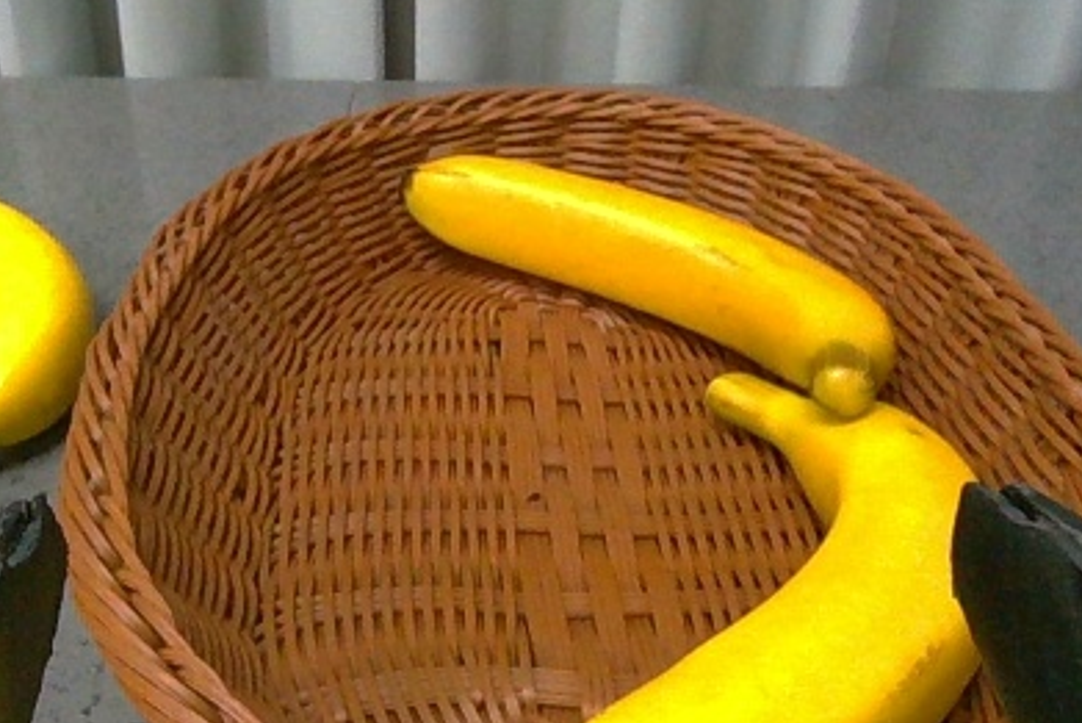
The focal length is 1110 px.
Prompt: In the wrist camera image, does the wicker basket at (x=399, y=500) need to be moved right or left to be at the long banana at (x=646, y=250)?
Response: right

Prompt: Tell me whether the long banana needs to go down or up in the image to reach the wicker basket at (x=399, y=500).
Response: down

Prompt: Is the long banana over 2 in wide?
Response: no

